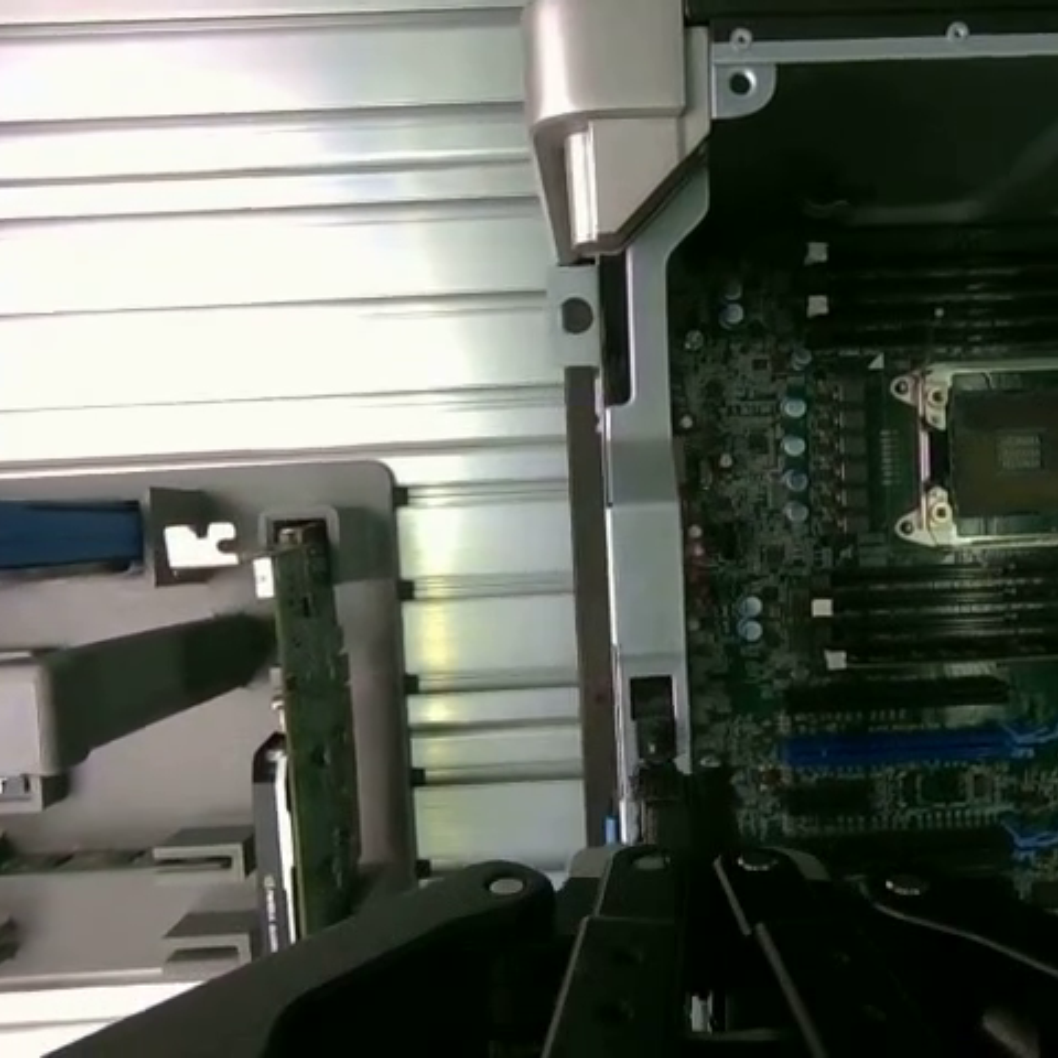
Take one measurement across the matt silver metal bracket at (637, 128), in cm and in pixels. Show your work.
True size ≈ 4.1 cm
Edge pixels: (531, 132), (707, 126)
Size in the image = √((707 − 531)² + (132 − 126)²) = 176 px
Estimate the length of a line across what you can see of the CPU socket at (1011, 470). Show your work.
True size ≈ 7.3 cm
Edge pixels: (1008, 362), (1014, 543)
Size in the image = √((1014 − 1008)² + (543 − 362)²) = 181 px
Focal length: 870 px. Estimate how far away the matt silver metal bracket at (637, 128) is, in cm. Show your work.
Depth = focal length × true size / size in the image = 870 × 4.1 / 176 = 20.3 cm
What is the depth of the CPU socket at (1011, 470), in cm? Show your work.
Depth = focal length × true size / size in the image = 870 × 7.3 / 181 = 35.1 cm
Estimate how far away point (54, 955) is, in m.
0.359
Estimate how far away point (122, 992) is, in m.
0.367
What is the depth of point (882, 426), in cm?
34.6
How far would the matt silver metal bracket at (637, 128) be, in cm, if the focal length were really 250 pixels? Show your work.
Depth = focal length × true size / size in the image = 250 × 4.1 / 176 = 5.8 cm
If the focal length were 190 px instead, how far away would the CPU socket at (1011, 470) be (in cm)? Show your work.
Depth = focal length × true size / size in the image = 190 × 7.3 / 181 = 7.7 cm
